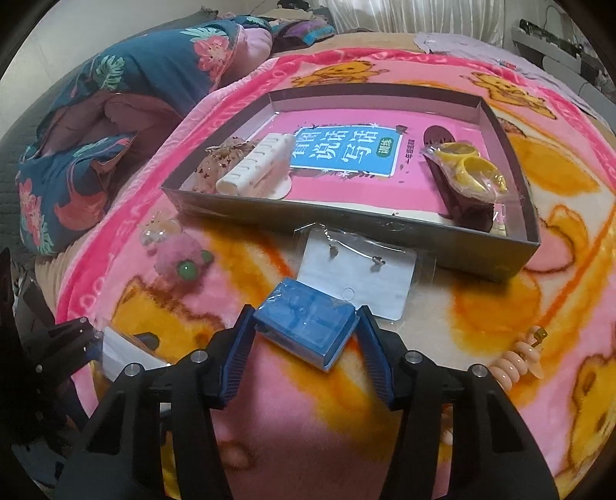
**Question:** distance camera the spot at <399, 275>
In millimetres, please. A rough figure will do. Answer in a sentence.
**Answer:** In this image, the depth of the spot at <399, 275> is roughly 121 mm.

**Question:** What's the range from the camera to the spot at <166, 245>? In millimetres, please. A rough figure will do. Answer in a sentence.
**Answer:** The estimated depth of the spot at <166, 245> from the camera is 148 mm.

**Question:** Let me know the depth of the spot at <386, 58>. In millimetres, please. A rough figure will do. Answer in a sentence.
**Answer:** From the lens, the spot at <386, 58> is about 411 mm away.

**Question:** How far back from the lens is the spot at <388, 352>? In millimetres, please. A rough figure will do. Answer in a sentence.
**Answer:** The depth of the spot at <388, 352> is 80 mm.

**Question:** Does the spot at <382, 193> appear closer to the camera than the spot at <292, 300> in this picture?
**Answer:** no

**Question:** Distance, the spot at <388, 352> to the spot at <166, 245>? In millimetres, please. A rough figure will do. Answer in a sentence.
**Answer:** The real-world distance between the spot at <388, 352> and the spot at <166, 245> is approximately 153 mm.

